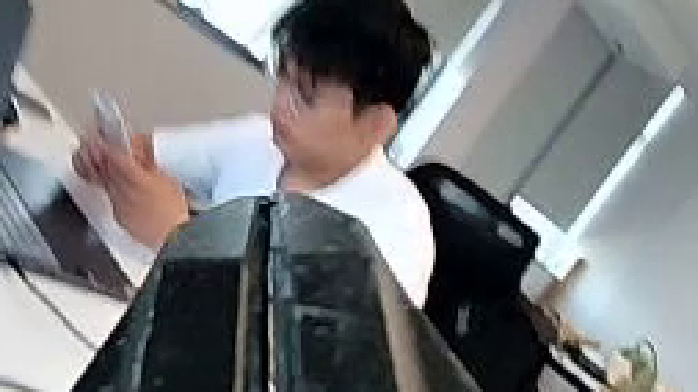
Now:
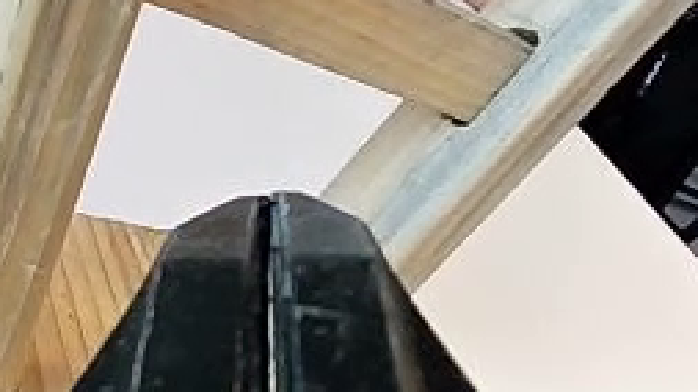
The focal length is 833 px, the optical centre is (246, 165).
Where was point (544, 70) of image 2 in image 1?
out of view
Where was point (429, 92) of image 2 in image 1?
out of view
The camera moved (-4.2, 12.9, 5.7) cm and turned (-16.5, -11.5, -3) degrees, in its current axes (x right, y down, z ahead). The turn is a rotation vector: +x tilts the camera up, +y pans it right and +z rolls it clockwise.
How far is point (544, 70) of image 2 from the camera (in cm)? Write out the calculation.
In image 1: out of view, so can't triangulate
Depth by eye ≈ 20.4 cm
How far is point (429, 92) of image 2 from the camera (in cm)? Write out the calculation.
In image 1: out of view, so can't triangulate
Depth by eye ≈ 19.7 cm
